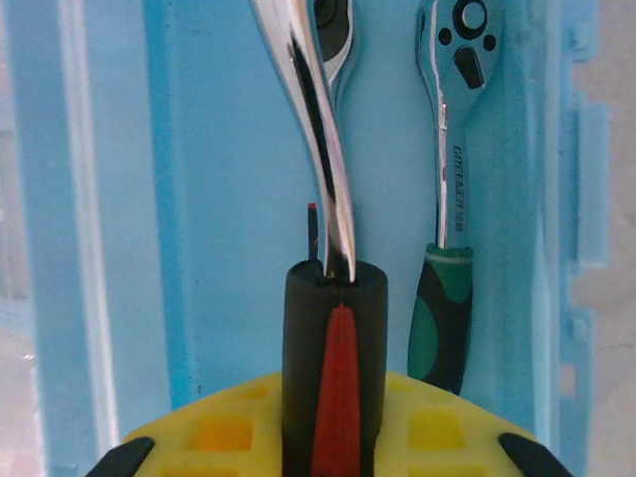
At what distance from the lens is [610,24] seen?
0.442 ft

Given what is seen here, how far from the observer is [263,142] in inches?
6.83

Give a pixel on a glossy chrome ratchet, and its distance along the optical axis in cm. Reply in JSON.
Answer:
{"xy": [323, 144], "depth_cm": 5.8}

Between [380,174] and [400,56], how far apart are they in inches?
1.78

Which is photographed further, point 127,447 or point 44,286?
point 44,286

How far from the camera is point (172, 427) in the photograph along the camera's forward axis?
6.6 centimetres

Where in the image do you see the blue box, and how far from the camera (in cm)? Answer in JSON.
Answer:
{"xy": [213, 195], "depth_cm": 18.4}

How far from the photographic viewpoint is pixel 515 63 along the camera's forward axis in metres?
0.142

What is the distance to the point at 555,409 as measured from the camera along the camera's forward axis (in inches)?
3.35

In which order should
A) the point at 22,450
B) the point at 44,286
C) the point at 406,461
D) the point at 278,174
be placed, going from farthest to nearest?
the point at 22,450 > the point at 278,174 > the point at 44,286 > the point at 406,461

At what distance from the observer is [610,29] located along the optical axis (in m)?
0.135

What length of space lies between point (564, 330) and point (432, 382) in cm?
7.0

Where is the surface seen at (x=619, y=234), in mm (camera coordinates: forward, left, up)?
(139, -103, 1)

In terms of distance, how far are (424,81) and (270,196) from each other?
0.076 metres

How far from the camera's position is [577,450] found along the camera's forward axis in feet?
0.281

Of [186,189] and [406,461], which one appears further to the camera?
[186,189]

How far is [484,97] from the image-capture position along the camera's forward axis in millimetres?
146

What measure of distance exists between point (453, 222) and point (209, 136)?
0.363 ft

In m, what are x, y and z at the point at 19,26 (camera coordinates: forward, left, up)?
(0.120, 0.089, 0.063)
